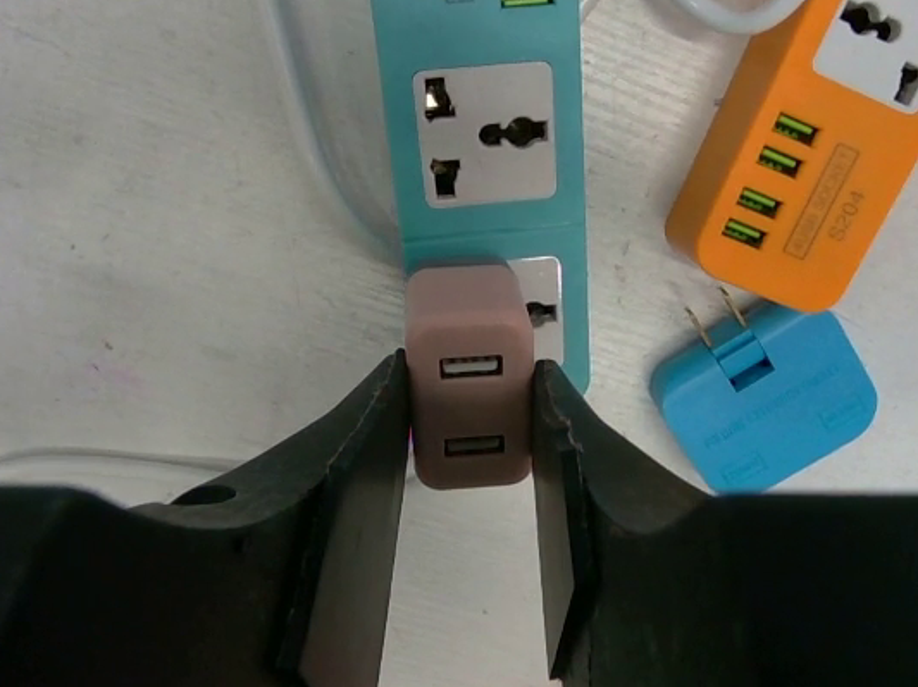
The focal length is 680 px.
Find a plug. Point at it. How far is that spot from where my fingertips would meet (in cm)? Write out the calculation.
Where the fingertips would meet: pixel (473, 376), depth ~ 14.9 cm
Plug: pixel (770, 393), depth ~ 22.3 cm
Forward = object depth - fingertip depth = 22.3 - 14.9 = 7.4 cm
Right of the fingertips ~ 9.6 cm
Down from the fingertips ~ 1.4 cm
Distance = sqrt(forward**2 + right**2 + down**2) = sqrt(7.4**2 + 9.6**2 + 1.4**2) = 12.2 cm
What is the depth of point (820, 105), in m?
0.182
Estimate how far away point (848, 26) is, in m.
0.176
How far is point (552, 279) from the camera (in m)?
0.177
